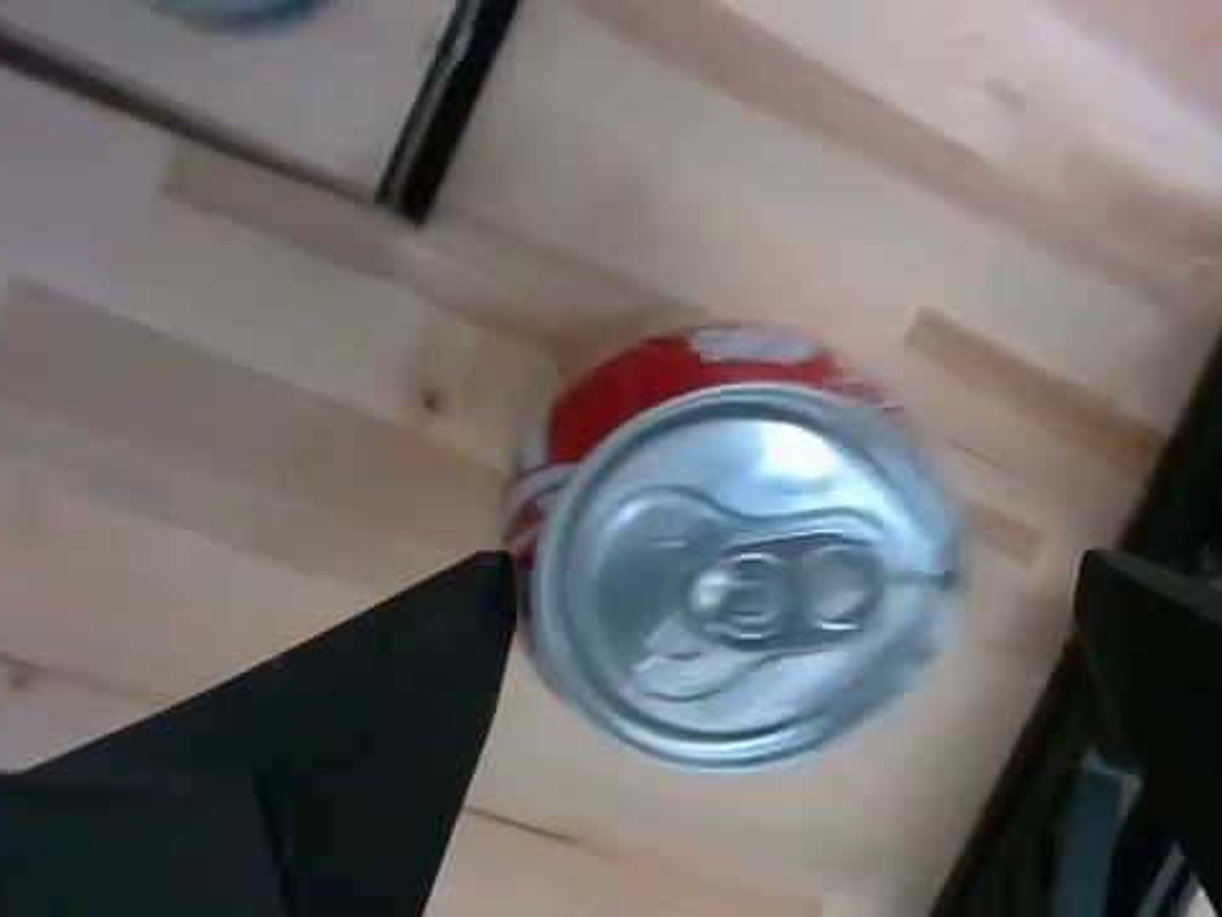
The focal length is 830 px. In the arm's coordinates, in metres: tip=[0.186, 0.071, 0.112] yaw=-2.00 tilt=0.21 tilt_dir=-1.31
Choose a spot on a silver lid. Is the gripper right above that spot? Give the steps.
Silver lid: pixel (744, 584)
Going straight down, the gripper lands at: (812, 596)
Offset right in the image: about -0.009 m
Offset up in the image: about 0.003 m
Image right, in the arm's axes = (cos(yaw), sin(yaw)) = (cos(-2.00), sin(-2.00)) = (-0.416, -0.909)
Image up, in the arm's axes = (-sin(yaw), cos(yaw)) = (0.909, -0.416)
Move = offset right * image right + offset up * image up = -0.009 * (-0.416, -0.909) + 0.003 * (0.909, -0.416) = (0.006, 0.007) m
Target = tip + move = (0.186, 0.071) + (0.006, 0.007) = (0.192, 0.078) m
Distance to move = sqrt(0.006^2 + 0.007^2) = 0.009 m
Lined up (within 0.02 m)? 0.009 < 0.02, so yes
